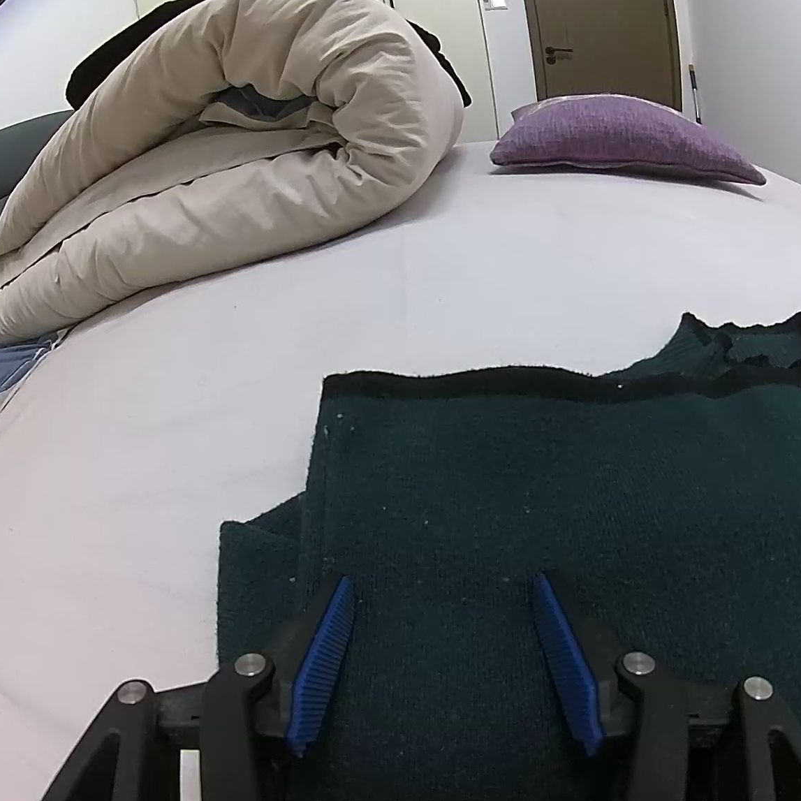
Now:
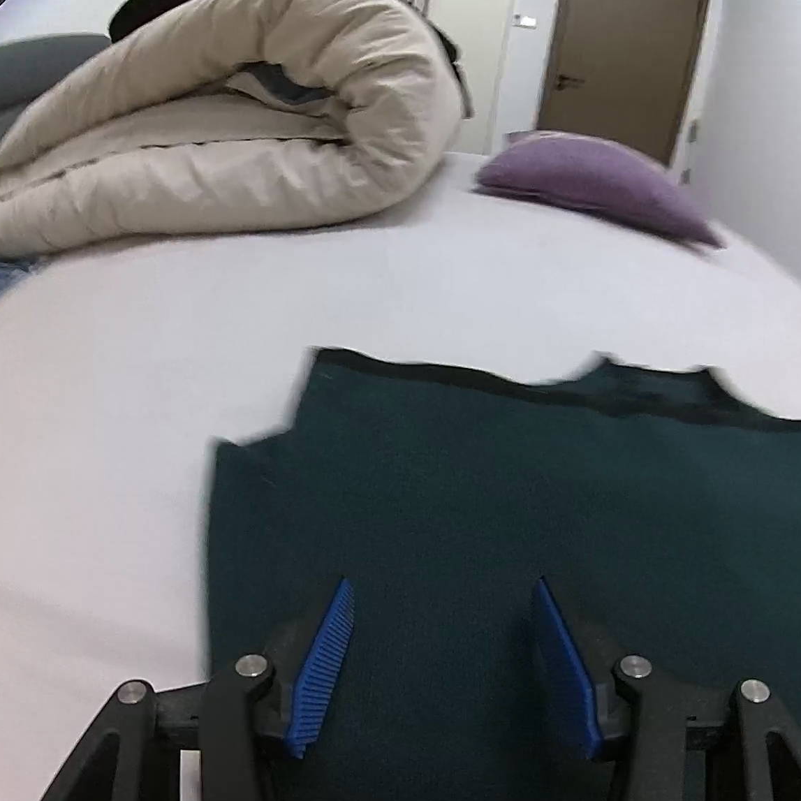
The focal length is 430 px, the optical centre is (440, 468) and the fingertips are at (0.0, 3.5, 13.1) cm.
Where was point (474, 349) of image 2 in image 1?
[528, 338]
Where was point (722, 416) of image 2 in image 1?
out of view
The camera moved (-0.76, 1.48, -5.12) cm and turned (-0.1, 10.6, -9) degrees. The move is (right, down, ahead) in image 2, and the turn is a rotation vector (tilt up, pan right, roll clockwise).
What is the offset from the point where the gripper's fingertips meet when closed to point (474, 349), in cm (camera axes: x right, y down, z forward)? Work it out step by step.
In image 1: (528, 338)
Lens distortion: too large to triangulate
Depth by eye ~ 28.0 cm
Right of the camera ~ 2.2 cm
Down from the camera ~ -8.0 cm
Offset = (right, down, depth) - fingertips = (2.2, -8.0, 28.0) - (0.0, 3.5, 13.1) = (2.2, -11.5, 14.9) cm
Is that point where the fingertips would close? no
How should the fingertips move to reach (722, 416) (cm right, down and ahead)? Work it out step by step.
In image 1: out of view, so can't triangulate
Depth by eye ~ 23.9 cm
Right of the camera ~ 18.6 cm
Down from the camera ~ -3.5 cm
Offset = (right, down, depth) - fingertips = (18.6, -3.5, 23.9) - (0.0, 3.5, 13.1) = (18.6, -7.0, 10.8) cm
Is that point where the fingertips would close? no
